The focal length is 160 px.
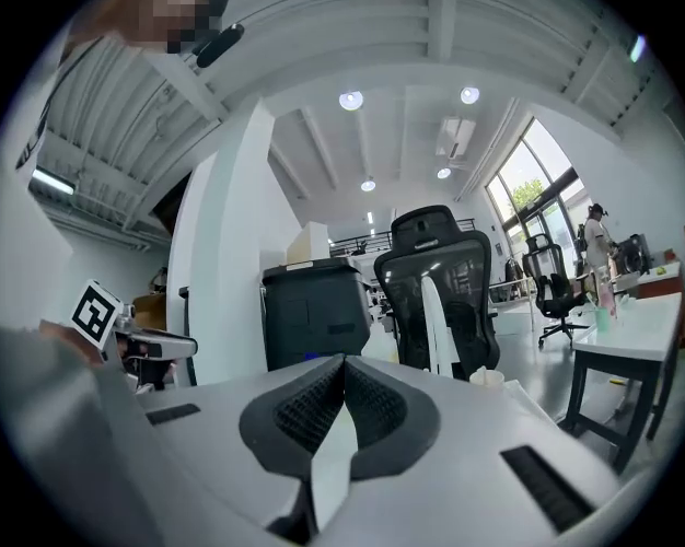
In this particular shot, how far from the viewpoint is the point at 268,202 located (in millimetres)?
2521

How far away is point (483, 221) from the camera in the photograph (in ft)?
16.029

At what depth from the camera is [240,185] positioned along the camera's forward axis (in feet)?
2.244

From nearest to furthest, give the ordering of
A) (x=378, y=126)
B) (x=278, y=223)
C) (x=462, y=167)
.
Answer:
(x=278, y=223)
(x=378, y=126)
(x=462, y=167)

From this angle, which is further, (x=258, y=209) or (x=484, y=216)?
(x=484, y=216)

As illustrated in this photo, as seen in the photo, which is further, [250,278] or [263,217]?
[263,217]

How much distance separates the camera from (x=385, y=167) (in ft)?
17.493

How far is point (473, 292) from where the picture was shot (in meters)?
0.603

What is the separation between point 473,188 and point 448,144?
2433 mm

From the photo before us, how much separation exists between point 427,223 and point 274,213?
2688mm

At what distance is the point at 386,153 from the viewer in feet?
15.794

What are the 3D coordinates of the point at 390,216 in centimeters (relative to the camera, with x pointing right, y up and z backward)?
(195.9, 236.9, -646.6)

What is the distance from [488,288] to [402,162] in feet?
20.184

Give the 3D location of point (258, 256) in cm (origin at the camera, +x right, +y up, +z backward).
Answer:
(-42.4, 8.6, -78.6)

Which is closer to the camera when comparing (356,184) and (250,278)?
(250,278)

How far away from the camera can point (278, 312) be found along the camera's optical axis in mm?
785

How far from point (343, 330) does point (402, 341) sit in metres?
0.325

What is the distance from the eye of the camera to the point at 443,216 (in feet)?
2.087

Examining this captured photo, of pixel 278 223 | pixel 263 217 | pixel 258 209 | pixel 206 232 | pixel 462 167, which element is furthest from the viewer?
pixel 462 167

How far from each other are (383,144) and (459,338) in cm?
600.1

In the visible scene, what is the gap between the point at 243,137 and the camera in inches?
27.18

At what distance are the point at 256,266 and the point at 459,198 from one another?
776.2 cm

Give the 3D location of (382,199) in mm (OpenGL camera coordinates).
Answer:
(1665, 3088, -6466)
